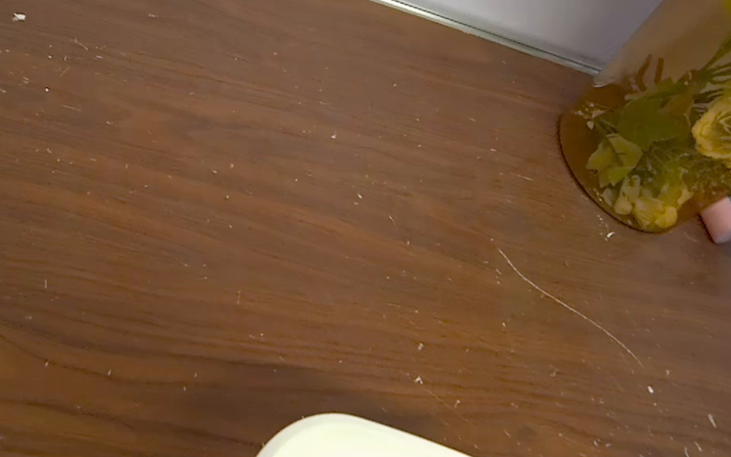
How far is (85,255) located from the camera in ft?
0.981

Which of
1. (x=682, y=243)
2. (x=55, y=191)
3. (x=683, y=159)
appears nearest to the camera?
(x=55, y=191)

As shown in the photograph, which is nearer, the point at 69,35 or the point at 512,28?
the point at 69,35

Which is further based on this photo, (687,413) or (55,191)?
(687,413)

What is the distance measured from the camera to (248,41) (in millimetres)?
449

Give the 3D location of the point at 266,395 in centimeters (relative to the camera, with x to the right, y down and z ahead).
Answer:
(-6.0, 9.5, 30.8)

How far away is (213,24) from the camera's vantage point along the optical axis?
0.441 meters

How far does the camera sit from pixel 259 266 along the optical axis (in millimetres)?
348

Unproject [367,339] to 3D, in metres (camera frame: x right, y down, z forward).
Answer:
(0.000, 0.071, 0.357)

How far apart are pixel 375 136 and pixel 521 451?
0.248 meters

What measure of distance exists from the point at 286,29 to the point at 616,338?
14.21 inches

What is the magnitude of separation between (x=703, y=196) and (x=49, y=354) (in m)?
0.513

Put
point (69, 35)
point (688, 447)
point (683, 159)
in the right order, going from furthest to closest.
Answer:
point (683, 159) → point (688, 447) → point (69, 35)

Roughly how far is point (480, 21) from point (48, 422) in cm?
52.4

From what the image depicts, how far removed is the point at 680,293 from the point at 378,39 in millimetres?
342

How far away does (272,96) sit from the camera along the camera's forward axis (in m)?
0.429

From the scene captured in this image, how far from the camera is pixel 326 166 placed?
417mm

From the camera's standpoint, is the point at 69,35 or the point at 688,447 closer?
the point at 69,35

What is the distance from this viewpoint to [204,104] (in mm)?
396

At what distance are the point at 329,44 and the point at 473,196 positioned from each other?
17.6 cm

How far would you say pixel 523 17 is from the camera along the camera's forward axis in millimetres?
592

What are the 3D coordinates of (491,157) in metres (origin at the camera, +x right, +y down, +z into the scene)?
(0.105, -0.055, 0.504)

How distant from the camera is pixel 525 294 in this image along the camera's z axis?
1.444ft
